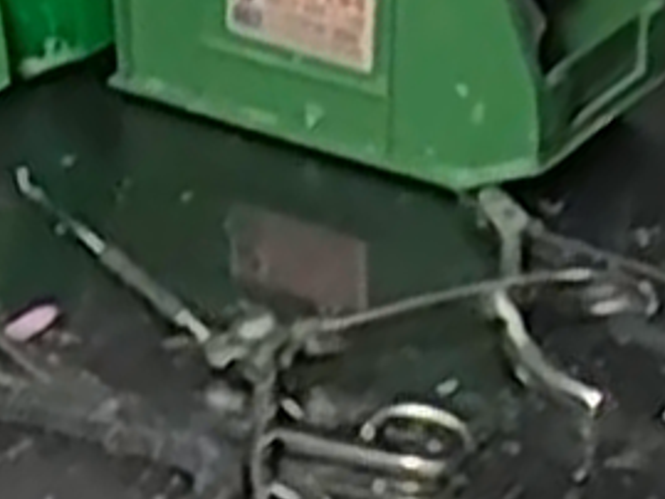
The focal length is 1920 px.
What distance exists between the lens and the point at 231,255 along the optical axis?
0.688 meters

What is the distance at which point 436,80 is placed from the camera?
61.0 cm

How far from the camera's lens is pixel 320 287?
0.669 metres

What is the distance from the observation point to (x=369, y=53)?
62.0 cm

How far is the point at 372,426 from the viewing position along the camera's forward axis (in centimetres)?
49.2

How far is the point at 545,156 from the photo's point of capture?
590 millimetres

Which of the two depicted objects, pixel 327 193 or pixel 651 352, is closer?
pixel 651 352

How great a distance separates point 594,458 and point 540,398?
0.027 meters

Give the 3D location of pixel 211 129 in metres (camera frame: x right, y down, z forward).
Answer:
(-0.042, -0.042, 0.666)

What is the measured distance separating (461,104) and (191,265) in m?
0.141

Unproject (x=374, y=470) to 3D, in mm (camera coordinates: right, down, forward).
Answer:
(11, 55, 479)

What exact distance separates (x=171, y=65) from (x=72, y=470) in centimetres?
22.8

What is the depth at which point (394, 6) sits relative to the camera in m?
0.605

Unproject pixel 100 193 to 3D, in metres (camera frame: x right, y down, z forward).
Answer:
(-0.084, -0.020, 0.694)

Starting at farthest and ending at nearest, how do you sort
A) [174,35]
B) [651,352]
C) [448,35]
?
[174,35], [448,35], [651,352]

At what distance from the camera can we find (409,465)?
47.9 cm

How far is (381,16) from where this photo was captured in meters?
0.610

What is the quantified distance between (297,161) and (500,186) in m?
0.086

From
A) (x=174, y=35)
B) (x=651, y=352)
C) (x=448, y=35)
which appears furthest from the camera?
(x=174, y=35)

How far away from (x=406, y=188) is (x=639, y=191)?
0.303 feet

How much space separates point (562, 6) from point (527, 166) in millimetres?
114

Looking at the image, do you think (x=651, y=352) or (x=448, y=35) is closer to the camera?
(x=651, y=352)
